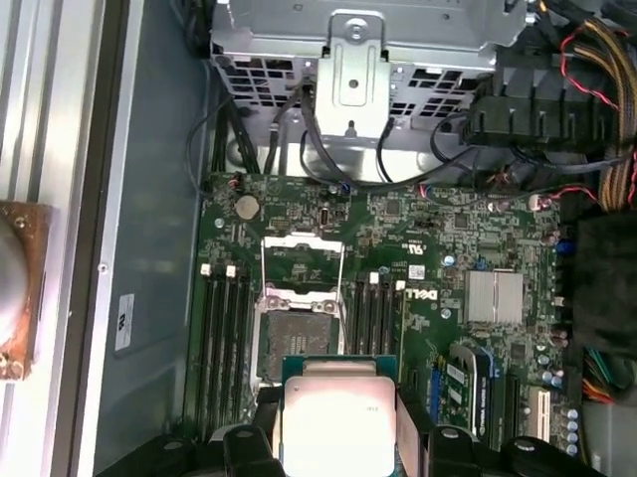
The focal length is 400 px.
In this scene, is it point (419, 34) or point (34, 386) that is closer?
point (419, 34)

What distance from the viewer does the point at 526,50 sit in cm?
25.9

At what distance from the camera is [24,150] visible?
36.3 centimetres

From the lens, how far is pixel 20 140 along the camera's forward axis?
36.4cm

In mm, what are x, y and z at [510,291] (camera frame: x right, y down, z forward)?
(157, 40, 319)

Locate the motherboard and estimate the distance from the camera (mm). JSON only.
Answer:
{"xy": [438, 228], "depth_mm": 333}

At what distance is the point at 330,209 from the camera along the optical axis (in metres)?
0.335

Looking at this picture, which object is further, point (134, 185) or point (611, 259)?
point (611, 259)

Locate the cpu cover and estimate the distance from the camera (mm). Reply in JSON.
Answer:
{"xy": [302, 242], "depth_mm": 295}

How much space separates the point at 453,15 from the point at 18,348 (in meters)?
0.434

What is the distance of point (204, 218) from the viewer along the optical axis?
336mm

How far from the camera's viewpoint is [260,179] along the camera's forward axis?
1.111ft

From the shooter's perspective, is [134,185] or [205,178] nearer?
[134,185]

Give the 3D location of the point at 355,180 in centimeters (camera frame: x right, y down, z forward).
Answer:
(3.4, -5.4, 34.2)

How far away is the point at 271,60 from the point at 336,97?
5.5 cm

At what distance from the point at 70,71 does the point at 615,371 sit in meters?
0.522

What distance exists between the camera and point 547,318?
0.326 metres

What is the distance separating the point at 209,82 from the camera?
33.9 centimetres

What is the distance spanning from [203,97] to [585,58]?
28.1 cm
